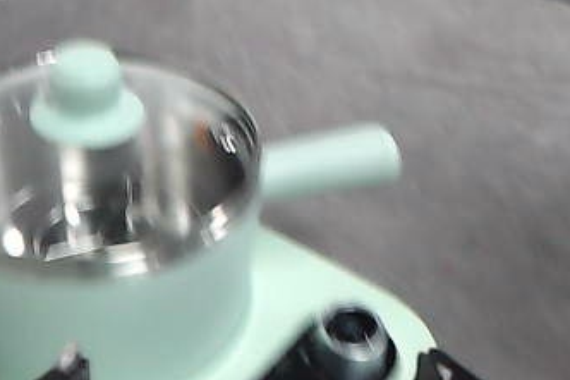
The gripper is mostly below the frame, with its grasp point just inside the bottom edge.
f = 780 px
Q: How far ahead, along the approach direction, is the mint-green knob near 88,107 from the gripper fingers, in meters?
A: ~0.214 meters
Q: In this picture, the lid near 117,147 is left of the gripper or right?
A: Left
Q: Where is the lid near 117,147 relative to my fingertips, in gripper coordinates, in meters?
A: 0.061 meters left, then 0.030 meters down, then 0.218 meters forward
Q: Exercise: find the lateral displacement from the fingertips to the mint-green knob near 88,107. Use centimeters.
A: 7.1 centimeters left
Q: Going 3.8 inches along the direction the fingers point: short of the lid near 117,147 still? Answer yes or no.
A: Yes
